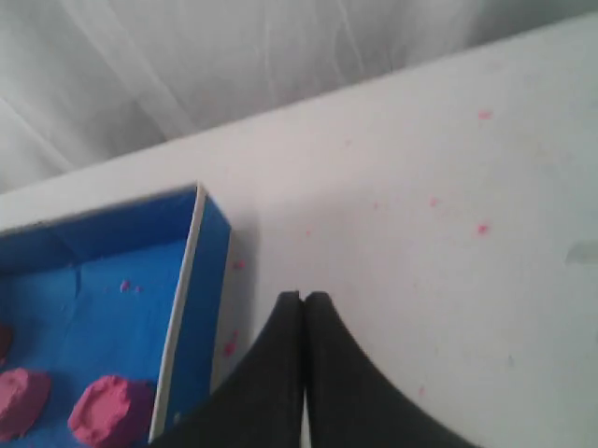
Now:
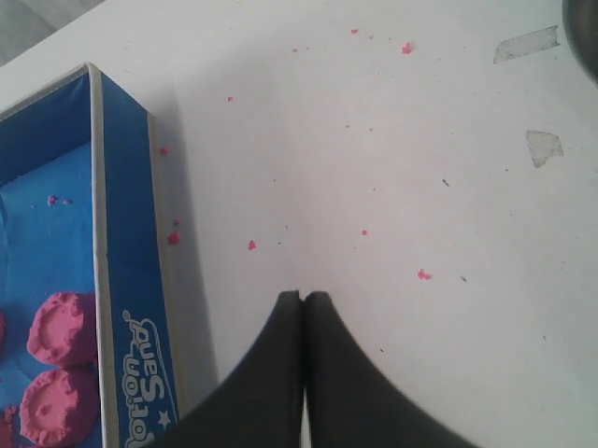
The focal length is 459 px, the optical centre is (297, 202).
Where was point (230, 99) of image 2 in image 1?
[307, 233]
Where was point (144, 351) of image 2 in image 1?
out of view
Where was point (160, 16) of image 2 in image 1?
[261, 149]
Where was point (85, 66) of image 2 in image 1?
[195, 183]
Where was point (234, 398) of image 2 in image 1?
on the gripper
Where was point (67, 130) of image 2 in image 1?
[162, 227]
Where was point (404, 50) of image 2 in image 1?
[478, 230]
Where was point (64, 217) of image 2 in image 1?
[134, 303]
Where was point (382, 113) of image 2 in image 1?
[447, 280]
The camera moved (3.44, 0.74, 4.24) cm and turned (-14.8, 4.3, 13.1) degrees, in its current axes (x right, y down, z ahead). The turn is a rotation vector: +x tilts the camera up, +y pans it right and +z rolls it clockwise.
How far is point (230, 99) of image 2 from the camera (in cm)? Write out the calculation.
Match in image 1: (307, 233)
Lens distortion: small
Corrected for the turn = (307, 233) rotated by (14.8, -4.3, -13.1) degrees = (266, 115)
Parallax in x = 266 - 230 = 36 px
Pixels from centre = 266 - 297 = -31 px
Depth = (focal length × move right - pixels from centre × move ahead) / parallax = (459 × 3.44 - (-31) × 4.24) / 36 = (1578.96 - (-131.44)) / 36 = 1710.4 / 36 = 47.5 cm
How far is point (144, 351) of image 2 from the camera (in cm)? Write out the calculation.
Match in image 1: out of view, so can't triangulate
Estimated depth ≈ 34.1 cm
